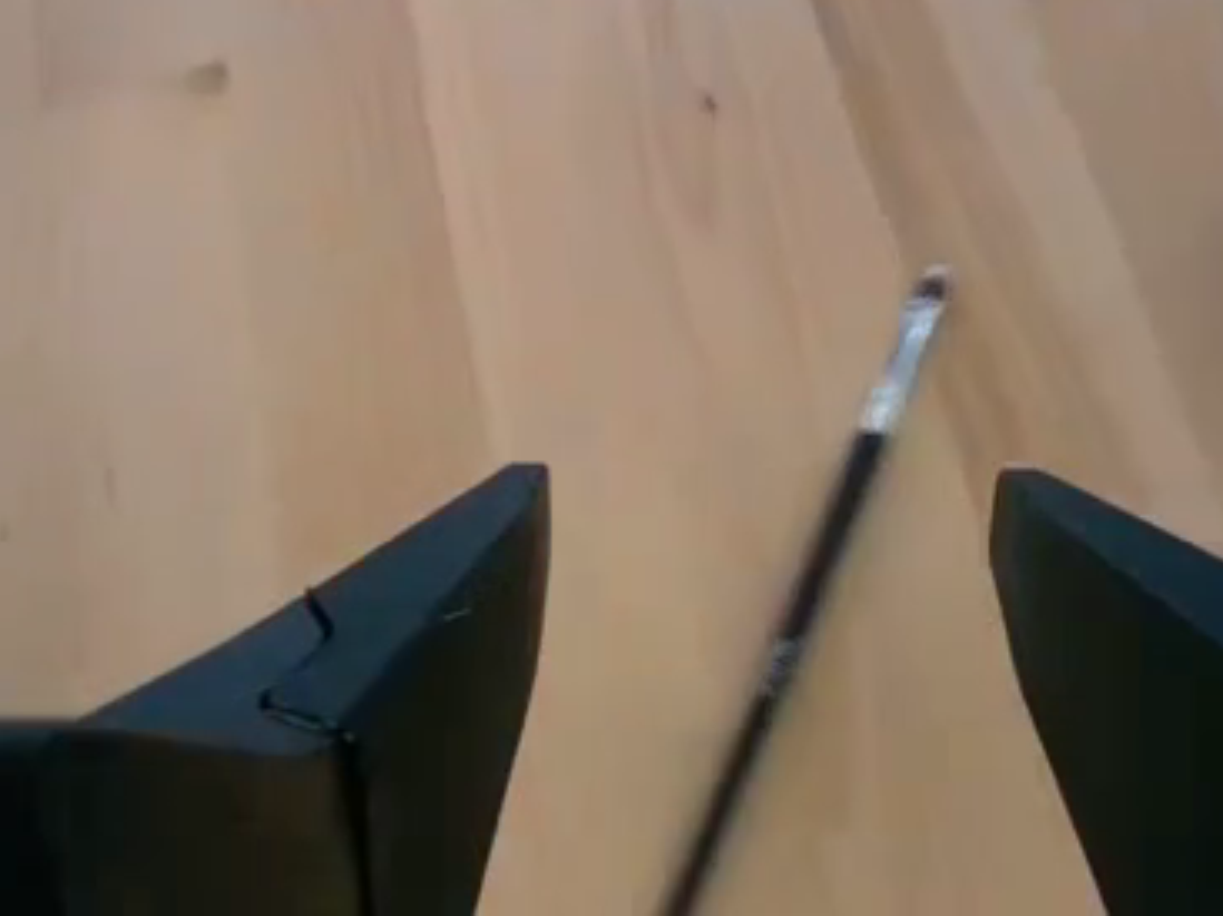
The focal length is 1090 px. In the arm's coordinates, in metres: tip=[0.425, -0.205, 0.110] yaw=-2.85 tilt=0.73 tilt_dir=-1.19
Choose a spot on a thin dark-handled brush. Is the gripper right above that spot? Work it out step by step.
Thin dark-handled brush: pixel (833, 516)
Where the gripper would land: (768, 628)
Gap right in the picture ≈ 0.014 m
Gap up in the picture ≈ 0.021 m
Picture right, in the arm's axes = (cos(yaw), sin(yaw)) = (cos(-2.85), sin(-2.85)) = (-0.958, -0.287)
Picture up, in the arm's axes = (-sin(yaw), cos(yaw)) = (0.287, -0.958)
Move = gap right × picture right + gap up × picture up = 0.014 × (-0.958, -0.287) + 0.021 × (0.287, -0.958) = (-0.007, -0.024) m
New position = tip + move = (0.425, -0.205) + (-0.007, -0.024) = (0.418, -0.229) m
Distance to move = √((-0.007)² + (-0.024)²) = 0.025 m
Lined up (within 0.02 m)? 0.025 ≥ 0.02, so no
